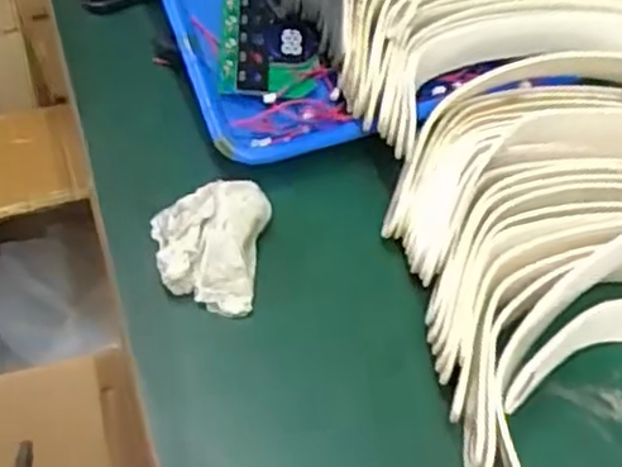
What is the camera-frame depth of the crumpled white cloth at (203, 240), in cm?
46.6
